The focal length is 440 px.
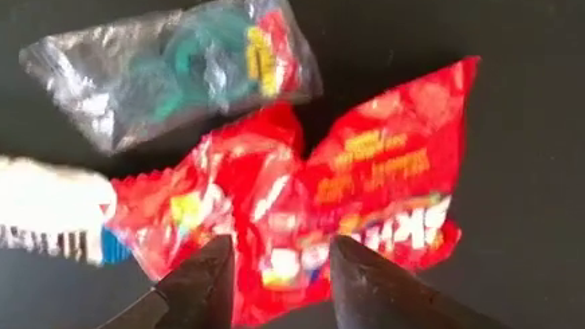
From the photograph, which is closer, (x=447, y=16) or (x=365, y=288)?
(x=365, y=288)

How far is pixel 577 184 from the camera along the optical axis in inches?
5.89

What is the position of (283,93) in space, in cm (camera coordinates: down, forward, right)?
(-2.0, 12.2, -0.3)

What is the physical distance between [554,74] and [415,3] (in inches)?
1.84

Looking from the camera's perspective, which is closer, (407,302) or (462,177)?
(407,302)

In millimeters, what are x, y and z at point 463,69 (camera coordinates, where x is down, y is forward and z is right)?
(-26, 123, 46)

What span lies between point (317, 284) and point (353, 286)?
47 millimetres

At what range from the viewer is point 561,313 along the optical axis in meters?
0.177

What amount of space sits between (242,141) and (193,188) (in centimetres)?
2.1

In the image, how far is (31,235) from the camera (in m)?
0.136

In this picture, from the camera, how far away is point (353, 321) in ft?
0.287

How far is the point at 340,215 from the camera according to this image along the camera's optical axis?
12.1 centimetres

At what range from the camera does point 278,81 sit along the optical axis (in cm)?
11.9

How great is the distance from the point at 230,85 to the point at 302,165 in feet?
0.099

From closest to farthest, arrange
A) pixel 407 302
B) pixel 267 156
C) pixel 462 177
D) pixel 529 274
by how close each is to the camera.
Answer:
1. pixel 407 302
2. pixel 267 156
3. pixel 462 177
4. pixel 529 274

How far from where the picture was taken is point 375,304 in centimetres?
7.7

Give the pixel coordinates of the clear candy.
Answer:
(169,65)

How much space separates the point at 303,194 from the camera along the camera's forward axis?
0.118 metres

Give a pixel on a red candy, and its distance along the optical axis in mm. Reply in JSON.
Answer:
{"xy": [330, 212], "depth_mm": 121}
